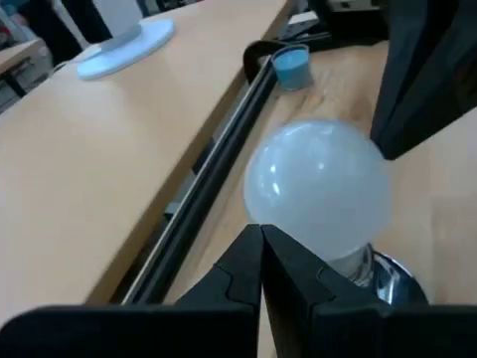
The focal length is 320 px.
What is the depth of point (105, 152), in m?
0.492
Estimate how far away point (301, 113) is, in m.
0.397
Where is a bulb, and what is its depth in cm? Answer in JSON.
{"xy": [317, 189], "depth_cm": 11.3}
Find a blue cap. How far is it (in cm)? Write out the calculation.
Pixel: (290, 68)
Opposite edges: (275, 71), (309, 64)
Size in the image = sqrt((309 - 275)**2 + (71 - 64)**2) = 35 px
Real size ~ 4.5 cm
Distance = focal length * real size / size in the image = 320 * 4.5 / 35 = 41.1 cm
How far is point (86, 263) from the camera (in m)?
0.329
